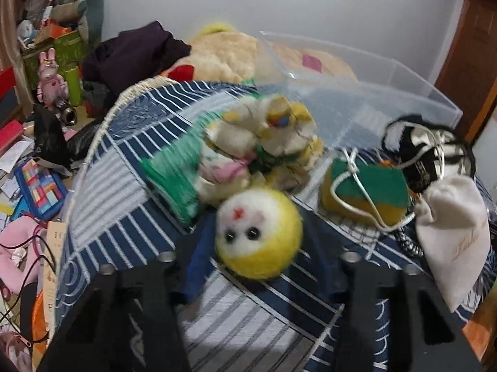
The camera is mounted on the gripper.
With the gripper opened to 2 centimetres, will the yellow plush ball fit between the fingers? Return a boolean.
False
